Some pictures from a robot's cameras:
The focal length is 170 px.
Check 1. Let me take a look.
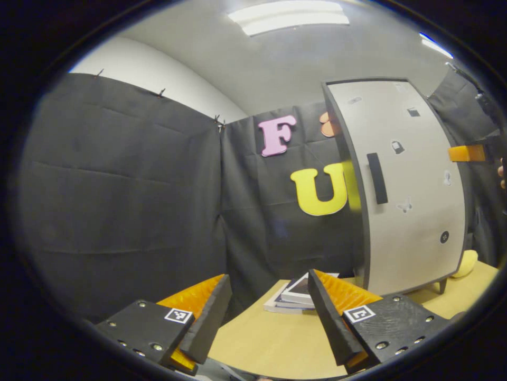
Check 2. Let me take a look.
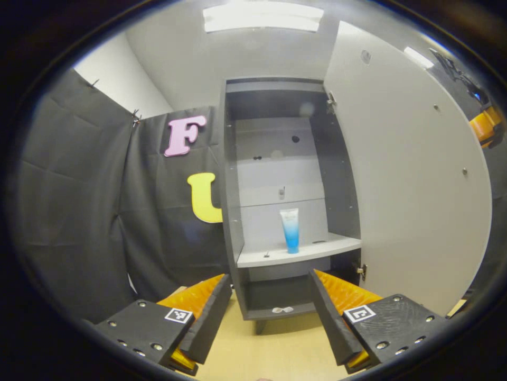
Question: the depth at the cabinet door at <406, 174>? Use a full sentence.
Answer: The range from the camera to the cabinet door at <406, 174> is 0.24 m.

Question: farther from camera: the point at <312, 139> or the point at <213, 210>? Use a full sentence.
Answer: Between the point at <213, 210> and the point at <312, 139>, the one that lies farther from the camera is the point at <213, 210>.

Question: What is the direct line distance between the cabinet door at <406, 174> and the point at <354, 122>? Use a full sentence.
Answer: As the crow flies, the cabinet door at <406, 174> to the point at <354, 122> is 0.25 m.

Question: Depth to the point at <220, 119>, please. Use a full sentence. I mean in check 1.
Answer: Seen from the camera, the point at <220, 119> lies at a depth of 1.62 m.

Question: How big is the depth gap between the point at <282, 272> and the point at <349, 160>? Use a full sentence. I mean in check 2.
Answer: How much farther the point at <282, 272> is than the point at <349, 160> from the camera: 0.20 m.

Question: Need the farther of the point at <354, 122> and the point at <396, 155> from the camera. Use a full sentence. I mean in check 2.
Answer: Measured from the camera, the farther of the point at <354, 122> and the point at <396, 155> is the point at <354, 122>.

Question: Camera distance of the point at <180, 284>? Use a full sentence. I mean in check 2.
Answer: Measured from the camera, the point at <180, 284> is 0.93 m away.

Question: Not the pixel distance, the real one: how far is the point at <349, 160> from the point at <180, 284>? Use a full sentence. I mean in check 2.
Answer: The distance of the point at <349, 160> from the point at <180, 284> is about 1.27 m.

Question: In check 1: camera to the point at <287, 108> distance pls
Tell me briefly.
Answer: The point at <287, 108> sits 1.33 m from the camera.

